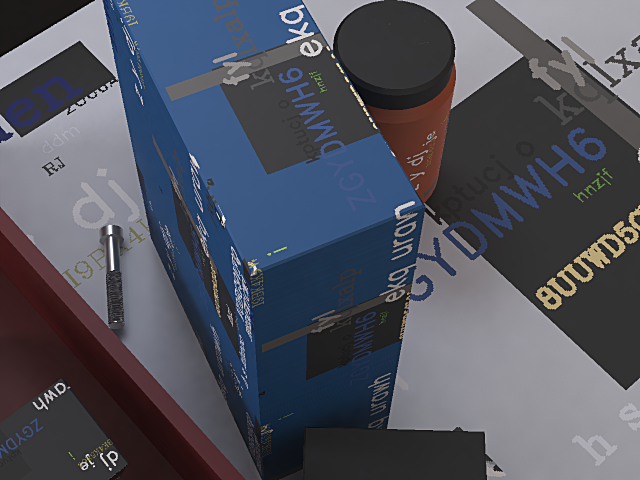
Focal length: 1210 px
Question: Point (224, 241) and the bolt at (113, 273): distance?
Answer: Approx. 8.3 in.

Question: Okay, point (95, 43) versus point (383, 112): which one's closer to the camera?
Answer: Point (383, 112).

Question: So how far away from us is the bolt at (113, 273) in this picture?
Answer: Approx. 23.8 in.

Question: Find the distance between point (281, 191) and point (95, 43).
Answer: Approx. 12.9 in.

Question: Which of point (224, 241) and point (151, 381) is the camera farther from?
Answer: Point (151, 381).

